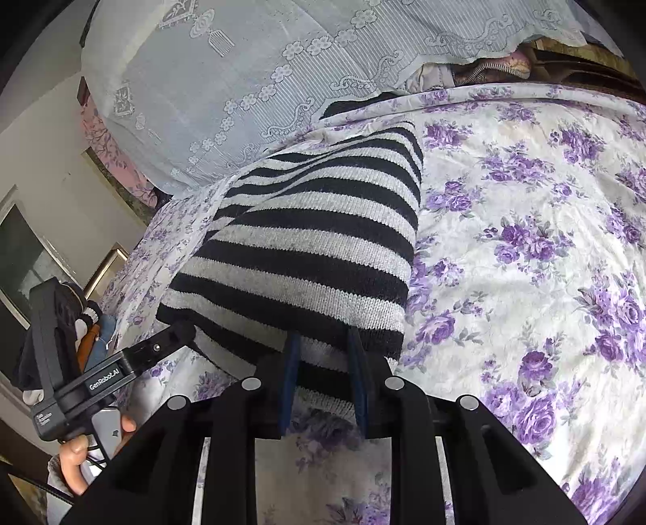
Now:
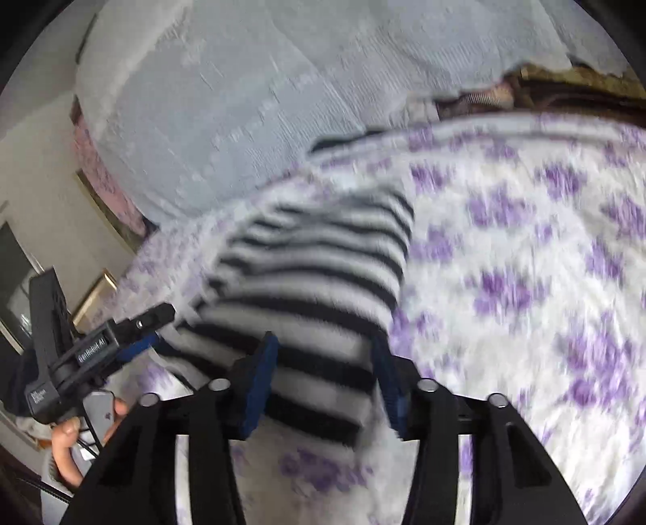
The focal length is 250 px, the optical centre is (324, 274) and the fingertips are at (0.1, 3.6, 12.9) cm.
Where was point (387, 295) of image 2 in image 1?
[403, 240]
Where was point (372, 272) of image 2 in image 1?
[385, 215]
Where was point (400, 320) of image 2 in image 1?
[418, 269]
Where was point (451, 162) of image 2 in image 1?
[468, 121]
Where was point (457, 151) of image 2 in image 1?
[473, 111]
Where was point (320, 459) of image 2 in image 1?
[329, 412]
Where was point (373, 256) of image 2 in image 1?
[384, 197]
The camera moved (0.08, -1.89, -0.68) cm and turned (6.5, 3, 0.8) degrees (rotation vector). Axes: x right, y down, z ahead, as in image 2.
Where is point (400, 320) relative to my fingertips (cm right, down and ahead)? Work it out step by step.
Match in image 1: (418, 269)
Lens distortion: too large to triangulate
Estimated depth ≈ 16.1 cm
Right of the camera ≈ 5.2 cm
Down from the camera ≈ 3.1 cm
Offset = (right, down, depth) − fingertips = (5.2, 3.1, 16.1) − (0.1, 3.6, 12.9) = (5.1, -0.5, 3.2) cm
Between the fingers? no
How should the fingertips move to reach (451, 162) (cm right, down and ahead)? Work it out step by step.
Match in image 1: (468, 121)
Lens distortion: too large to triangulate
Estimated depth ≈ 23.6 cm
Right of the camera ≈ 14.5 cm
Down from the camera ≈ -12.7 cm
Offset = (right, down, depth) − fingertips = (14.5, -12.7, 23.6) − (0.1, 3.6, 12.9) = (14.4, -16.3, 10.7) cm
Between the fingers? no
